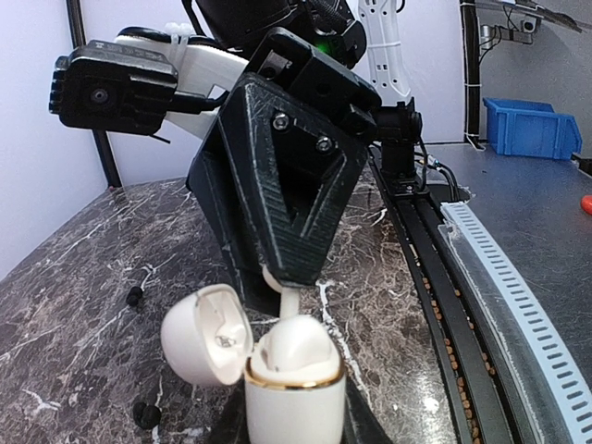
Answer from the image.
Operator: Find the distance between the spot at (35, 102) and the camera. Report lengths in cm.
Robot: 55.7 cm
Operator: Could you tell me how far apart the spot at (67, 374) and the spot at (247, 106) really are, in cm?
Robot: 32.6 cm
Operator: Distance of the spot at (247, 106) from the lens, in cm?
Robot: 11.4 cm
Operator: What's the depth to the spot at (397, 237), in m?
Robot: 0.401 m
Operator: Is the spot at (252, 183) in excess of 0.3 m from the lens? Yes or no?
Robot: no
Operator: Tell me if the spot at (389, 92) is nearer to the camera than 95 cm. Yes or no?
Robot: yes
